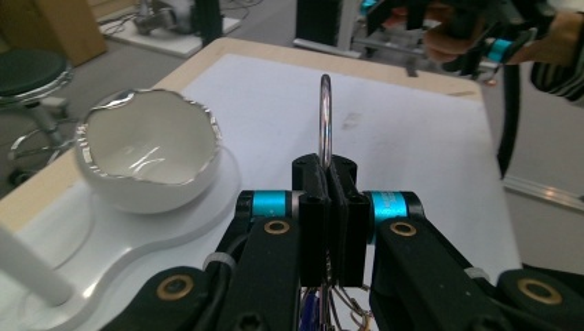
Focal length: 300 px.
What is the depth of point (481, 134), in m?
0.48
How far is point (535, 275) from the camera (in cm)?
5.7
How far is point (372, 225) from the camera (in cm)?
8.1
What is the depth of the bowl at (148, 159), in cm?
31.5
